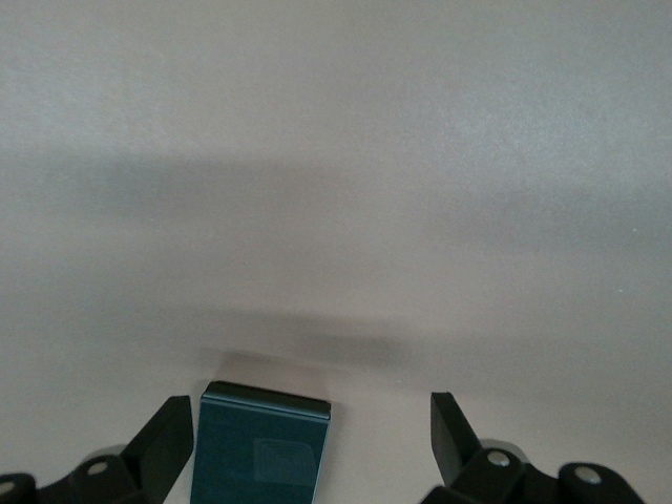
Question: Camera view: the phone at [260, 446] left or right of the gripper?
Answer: left

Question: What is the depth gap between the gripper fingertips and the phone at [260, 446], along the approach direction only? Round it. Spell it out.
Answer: five centimetres

